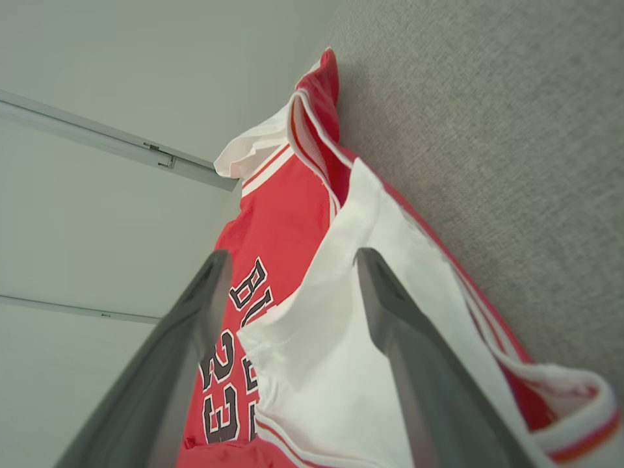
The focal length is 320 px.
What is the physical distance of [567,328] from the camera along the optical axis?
0.307 ft

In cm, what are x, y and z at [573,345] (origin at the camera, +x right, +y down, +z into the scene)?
(7.1, 3.0, 9.2)

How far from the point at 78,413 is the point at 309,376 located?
146.7 centimetres

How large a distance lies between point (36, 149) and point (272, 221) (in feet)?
2.404

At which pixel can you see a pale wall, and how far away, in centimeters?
[30,163], 66.8 centimeters

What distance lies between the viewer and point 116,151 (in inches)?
27.07

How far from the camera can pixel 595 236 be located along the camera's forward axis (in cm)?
9.2

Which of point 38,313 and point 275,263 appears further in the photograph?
point 38,313

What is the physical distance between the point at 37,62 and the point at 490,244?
74.7cm

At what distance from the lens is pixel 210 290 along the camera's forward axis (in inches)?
3.31

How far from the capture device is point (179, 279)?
45.29 inches

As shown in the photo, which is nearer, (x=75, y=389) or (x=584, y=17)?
(x=584, y=17)

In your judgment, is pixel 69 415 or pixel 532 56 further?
pixel 69 415

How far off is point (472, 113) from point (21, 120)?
0.821 m

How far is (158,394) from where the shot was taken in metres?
0.059

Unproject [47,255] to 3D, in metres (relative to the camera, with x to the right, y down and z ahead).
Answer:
(-0.827, 0.067, 0.924)

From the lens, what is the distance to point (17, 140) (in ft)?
2.033

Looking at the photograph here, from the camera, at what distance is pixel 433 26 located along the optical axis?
15.8 cm
